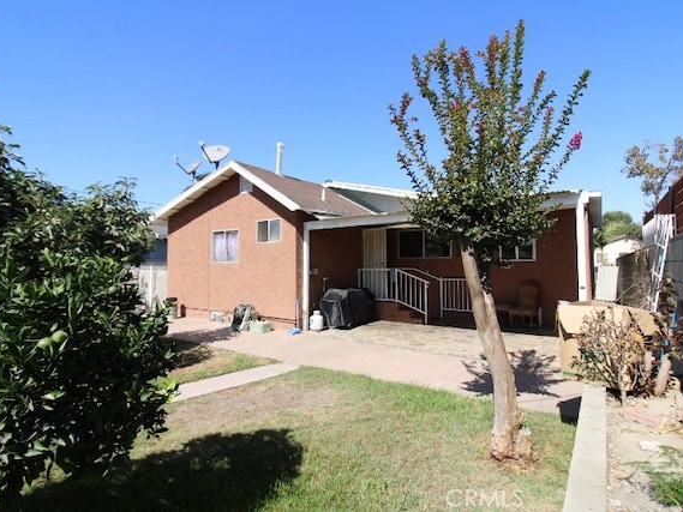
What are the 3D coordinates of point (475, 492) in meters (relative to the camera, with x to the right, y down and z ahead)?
(1.05, 1.85, 3.05)

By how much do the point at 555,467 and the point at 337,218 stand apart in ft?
25.1

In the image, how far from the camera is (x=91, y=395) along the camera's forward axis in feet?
7.14

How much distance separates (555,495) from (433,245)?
392 inches

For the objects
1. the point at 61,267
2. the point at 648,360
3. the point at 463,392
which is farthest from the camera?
the point at 463,392

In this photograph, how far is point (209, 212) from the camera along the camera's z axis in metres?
13.2

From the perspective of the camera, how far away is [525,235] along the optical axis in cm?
390

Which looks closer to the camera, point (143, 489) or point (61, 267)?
point (61, 267)

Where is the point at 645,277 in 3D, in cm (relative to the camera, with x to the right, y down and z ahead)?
(581, 41, 738)

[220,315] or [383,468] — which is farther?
[220,315]

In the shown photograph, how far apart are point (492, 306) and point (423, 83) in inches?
91.6

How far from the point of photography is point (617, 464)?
2738mm

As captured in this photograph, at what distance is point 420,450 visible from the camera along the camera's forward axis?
378 centimetres

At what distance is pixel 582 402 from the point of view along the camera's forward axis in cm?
347

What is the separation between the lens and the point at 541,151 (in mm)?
3864

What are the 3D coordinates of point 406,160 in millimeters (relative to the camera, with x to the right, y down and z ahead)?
(694, -1022, 4182)

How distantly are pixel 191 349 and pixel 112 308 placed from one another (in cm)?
722

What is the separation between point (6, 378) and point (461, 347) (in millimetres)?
7930

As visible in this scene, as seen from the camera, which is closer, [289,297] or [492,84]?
[492,84]

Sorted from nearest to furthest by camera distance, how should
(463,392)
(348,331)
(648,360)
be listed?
(648,360) < (463,392) < (348,331)

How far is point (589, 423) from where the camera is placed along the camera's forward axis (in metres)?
3.00

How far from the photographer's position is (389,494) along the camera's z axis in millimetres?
3083

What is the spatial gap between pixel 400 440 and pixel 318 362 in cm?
370
